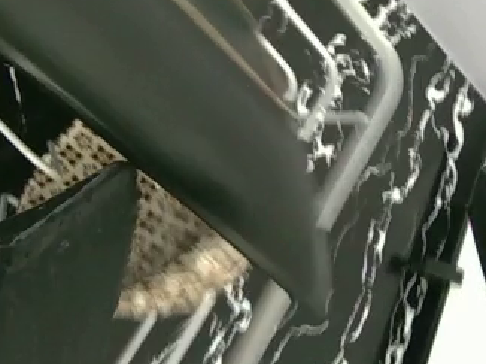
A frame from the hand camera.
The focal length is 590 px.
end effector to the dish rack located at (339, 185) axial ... 145 millimeters.
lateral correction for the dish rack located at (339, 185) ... Right by 25 millimeters.
